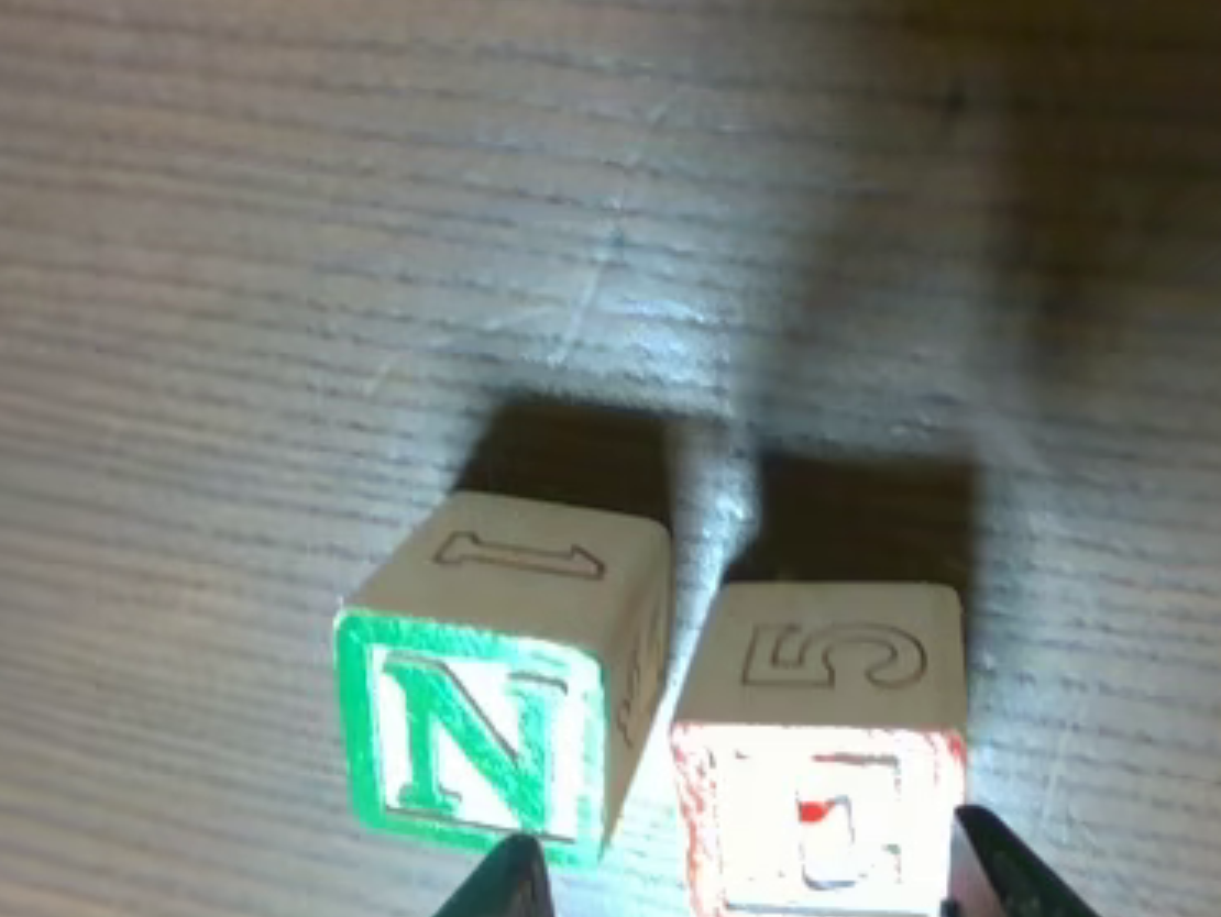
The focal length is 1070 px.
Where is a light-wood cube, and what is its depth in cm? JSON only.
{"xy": [506, 628], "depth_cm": 10.9}
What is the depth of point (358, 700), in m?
0.114
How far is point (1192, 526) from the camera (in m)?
0.122
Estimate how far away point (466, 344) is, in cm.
12.8
